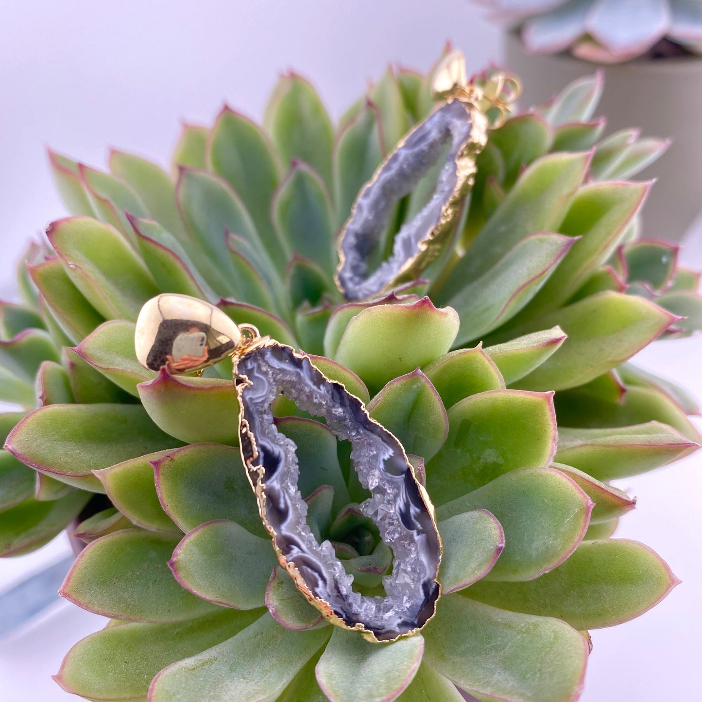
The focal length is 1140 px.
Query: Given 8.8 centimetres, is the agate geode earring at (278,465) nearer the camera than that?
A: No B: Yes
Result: A
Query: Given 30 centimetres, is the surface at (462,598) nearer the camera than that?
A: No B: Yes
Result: B
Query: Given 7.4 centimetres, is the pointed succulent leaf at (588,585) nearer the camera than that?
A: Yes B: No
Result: B
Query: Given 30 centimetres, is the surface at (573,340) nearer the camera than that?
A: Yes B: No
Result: A
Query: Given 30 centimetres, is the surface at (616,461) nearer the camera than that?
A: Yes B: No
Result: A
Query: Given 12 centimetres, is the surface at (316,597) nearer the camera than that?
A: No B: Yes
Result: A
